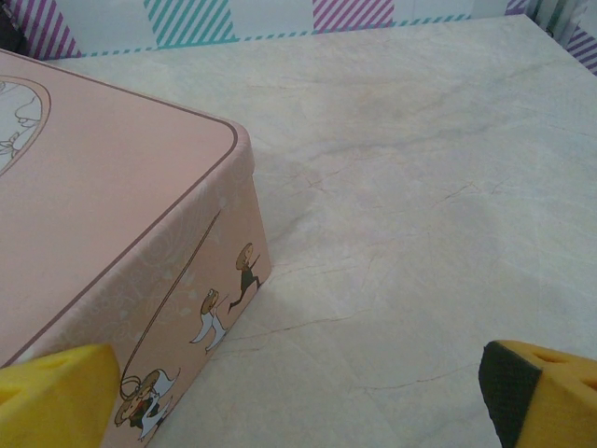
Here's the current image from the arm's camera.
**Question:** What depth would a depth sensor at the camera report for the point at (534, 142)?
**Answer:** Roughly 10 inches

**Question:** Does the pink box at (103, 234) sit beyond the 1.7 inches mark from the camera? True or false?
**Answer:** True

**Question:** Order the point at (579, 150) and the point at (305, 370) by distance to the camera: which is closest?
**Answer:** The point at (305, 370)

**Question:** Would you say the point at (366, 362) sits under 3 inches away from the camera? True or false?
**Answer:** False

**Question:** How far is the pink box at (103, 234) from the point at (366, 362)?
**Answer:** Roughly 5 inches

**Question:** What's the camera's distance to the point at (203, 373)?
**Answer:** Roughly 6 inches

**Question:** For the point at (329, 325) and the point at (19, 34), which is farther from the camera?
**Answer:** The point at (19, 34)

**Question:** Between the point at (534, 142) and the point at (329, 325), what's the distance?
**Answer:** Roughly 8 inches

